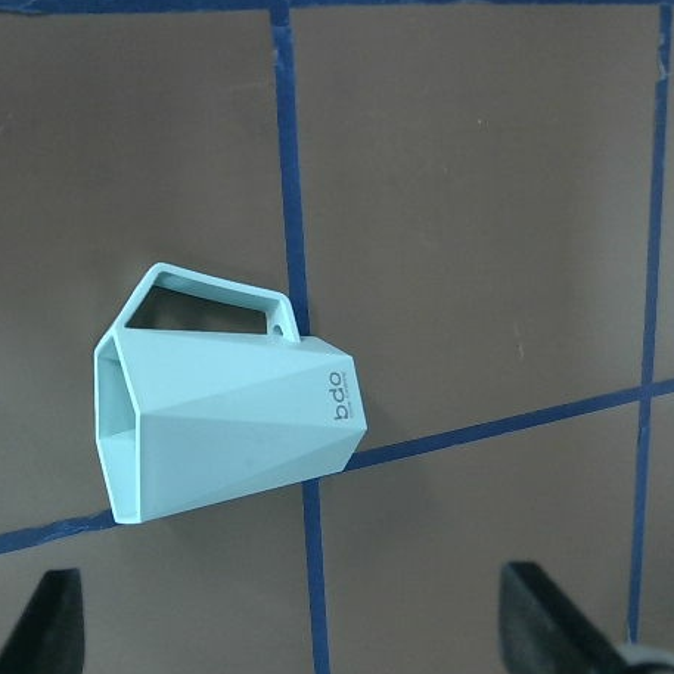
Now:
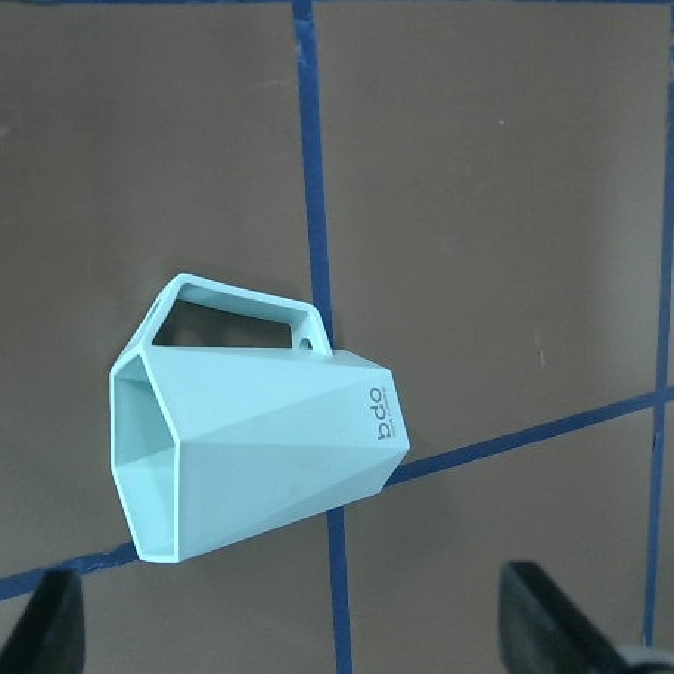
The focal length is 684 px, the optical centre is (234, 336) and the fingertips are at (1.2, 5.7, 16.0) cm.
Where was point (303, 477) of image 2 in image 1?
[259, 452]
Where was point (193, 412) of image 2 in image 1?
[156, 388]
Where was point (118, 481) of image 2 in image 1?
[101, 451]
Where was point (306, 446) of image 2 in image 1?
[259, 424]
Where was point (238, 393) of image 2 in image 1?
[196, 373]
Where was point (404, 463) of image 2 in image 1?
[375, 446]
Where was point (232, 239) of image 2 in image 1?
[210, 232]
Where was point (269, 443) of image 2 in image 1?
[222, 419]
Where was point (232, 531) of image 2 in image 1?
[190, 498]
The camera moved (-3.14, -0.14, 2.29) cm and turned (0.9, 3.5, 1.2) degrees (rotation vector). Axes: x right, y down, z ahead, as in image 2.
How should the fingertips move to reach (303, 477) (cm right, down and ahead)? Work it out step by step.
Same point in image 1: (259, 452)
Lens distortion: small
With the camera's turn undone = (259, 452) rotated by (-0.9, -3.5, -1.2) degrees = (220, 463)
Shift in x = 220 - 303 = -83 px
Pixels from centre = 220 - 234 = -14 px
Depth = (focal length · move right - pixels from centre · move ahead) / shift = (684 · (-3.14) - (-14) · 2.29) / (-83) = (-2147.76 - (-32.06)) / (-83) = -2115.7 / (-83) = 25.5 cm
Right of the camera = (x - centre x) · depth / focal length = (303 - 234) · 25.5 / 684 = 2.6 cm
Down from the camera = (y - centre y) · depth / focal length = (477 - 336) · 25.5 / 684 = 5.3 cm
Offset = (right, down, depth) - fingertips = (2.6, 5.3, 25.5) - (1.2, 5.7, 16.0) = (1.4, -0.4, 9.5) cm
Between the fingers? no
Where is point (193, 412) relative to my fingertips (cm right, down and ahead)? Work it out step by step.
Same point in image 1: (156, 388)
Lens distortion: small
With the camera's turn undone = (156, 388) rotated by (-0.9, -3.5, -1.2) degrees = (114, 401)
Shift in x = 114 - 193 = -79 px
Pixels from centre = 114 - 234 = -120 px
Depth = (focal length · move right - pixels from centre · move ahead) / shift = (684 · (-3.14) - (-120) · 2.29) / (-79) = (-2147.76 - (-274.8)) / (-79) = -1872.96 / (-79) = 23.7 cm
Right of the camera = (x - centre x) · depth / focal length = (193 - 234) · 23.7 / 684 = -1.4 cm
Down from the camera = (y - centre y) · depth / focal length = (412 - 336) · 23.7 / 684 = 2.6 cm
Offset = (right, down, depth) - fingertips = (-1.4, 2.6, 23.7) - (1.2, 5.7, 16.0) = (-2.6, -3.1, 7.7) cm
Between the fingers? no
